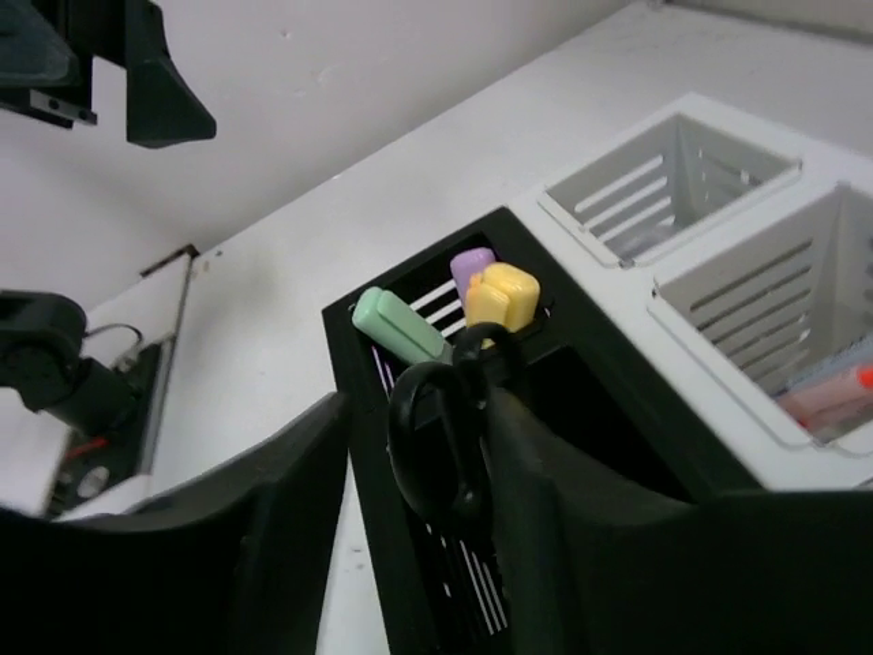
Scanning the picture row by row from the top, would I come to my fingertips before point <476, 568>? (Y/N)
Y
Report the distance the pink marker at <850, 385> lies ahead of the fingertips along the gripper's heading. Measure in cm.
Around 0.9 centimetres
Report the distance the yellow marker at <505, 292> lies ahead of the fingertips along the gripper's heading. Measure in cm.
Around 5.7 centimetres
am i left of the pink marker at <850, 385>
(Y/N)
Y
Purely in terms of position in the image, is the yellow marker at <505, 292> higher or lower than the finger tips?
Higher
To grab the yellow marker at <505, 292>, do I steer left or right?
Right
